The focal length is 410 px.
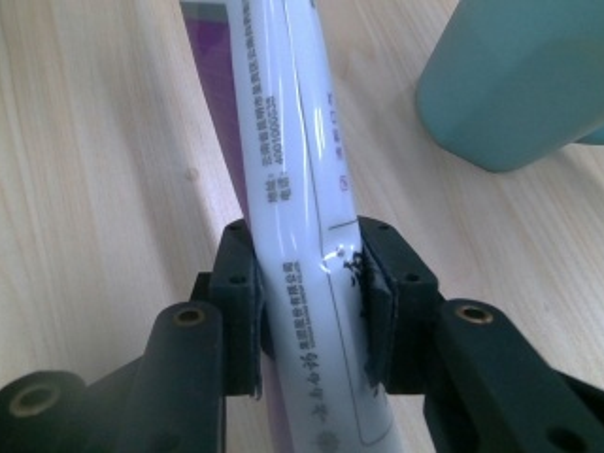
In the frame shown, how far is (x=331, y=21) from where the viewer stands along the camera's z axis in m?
0.224

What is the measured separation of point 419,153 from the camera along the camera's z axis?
0.665ft

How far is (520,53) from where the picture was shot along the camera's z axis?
14.8cm

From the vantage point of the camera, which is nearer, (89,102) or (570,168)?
(89,102)

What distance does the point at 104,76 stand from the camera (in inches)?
7.12

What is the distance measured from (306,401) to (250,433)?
0.073 meters

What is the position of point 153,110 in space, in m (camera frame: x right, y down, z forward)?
(-0.067, -0.052, 0.180)

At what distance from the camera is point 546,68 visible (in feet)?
0.482

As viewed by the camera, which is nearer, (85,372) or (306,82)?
(306,82)

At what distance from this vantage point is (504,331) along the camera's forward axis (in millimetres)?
67

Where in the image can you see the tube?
(295, 170)

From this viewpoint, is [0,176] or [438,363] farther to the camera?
[0,176]

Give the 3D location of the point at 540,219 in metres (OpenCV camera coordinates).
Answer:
(0.113, -0.003, 0.204)

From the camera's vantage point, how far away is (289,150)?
72 millimetres

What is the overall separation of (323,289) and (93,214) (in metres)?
0.116

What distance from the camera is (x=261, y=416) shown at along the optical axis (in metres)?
0.144

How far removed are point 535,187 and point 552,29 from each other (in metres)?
0.093

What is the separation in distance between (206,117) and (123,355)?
0.350 ft
